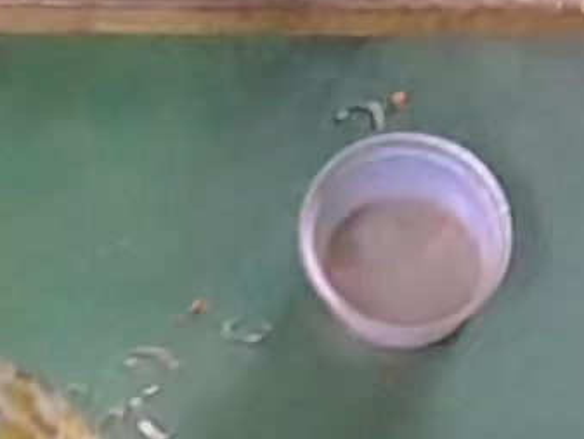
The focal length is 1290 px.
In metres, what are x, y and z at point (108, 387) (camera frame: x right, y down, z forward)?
(-0.108, 0.099, 0.768)

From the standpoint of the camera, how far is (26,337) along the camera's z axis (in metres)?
0.79

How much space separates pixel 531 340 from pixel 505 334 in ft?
0.05

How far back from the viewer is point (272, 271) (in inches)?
30.89

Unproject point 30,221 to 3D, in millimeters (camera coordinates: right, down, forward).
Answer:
(-166, 1, 831)

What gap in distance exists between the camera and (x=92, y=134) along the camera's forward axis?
0.84 metres

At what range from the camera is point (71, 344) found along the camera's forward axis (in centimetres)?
78.8

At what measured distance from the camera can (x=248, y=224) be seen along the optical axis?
0.80 m

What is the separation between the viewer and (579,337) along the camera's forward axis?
0.75m

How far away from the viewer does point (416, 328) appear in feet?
2.46

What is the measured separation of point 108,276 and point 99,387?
0.238 feet

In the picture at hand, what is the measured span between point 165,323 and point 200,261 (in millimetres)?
44

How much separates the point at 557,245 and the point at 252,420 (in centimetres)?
20.9

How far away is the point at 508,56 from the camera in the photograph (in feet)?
2.71

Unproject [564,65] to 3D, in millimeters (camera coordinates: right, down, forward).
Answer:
(174, -99, 817)

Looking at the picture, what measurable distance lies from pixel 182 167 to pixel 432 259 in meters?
0.17

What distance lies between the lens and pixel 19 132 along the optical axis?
84.6cm

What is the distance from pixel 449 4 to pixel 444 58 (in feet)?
0.57

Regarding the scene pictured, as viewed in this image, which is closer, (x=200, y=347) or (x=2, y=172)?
(x=200, y=347)
